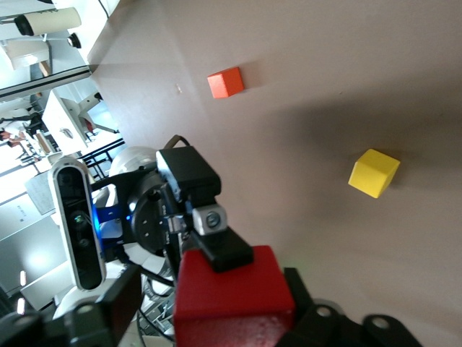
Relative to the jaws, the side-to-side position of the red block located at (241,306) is 14 millimeters to the right.
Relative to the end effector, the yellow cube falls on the right.
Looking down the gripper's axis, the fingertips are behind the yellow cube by 251 millimeters.
